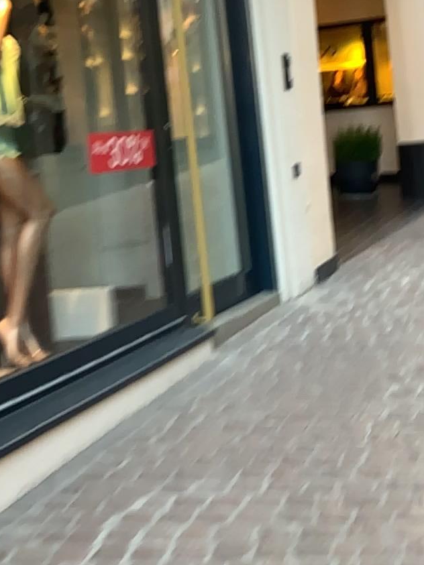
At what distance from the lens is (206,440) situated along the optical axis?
12.7 feet

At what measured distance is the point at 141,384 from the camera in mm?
4523

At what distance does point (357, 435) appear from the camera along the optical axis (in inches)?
149

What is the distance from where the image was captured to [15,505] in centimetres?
341

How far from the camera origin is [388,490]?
130 inches

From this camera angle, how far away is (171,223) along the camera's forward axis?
4.99m

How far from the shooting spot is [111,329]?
15.7 feet

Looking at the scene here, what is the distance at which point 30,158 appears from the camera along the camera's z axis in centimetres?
461

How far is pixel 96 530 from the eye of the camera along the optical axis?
322 cm
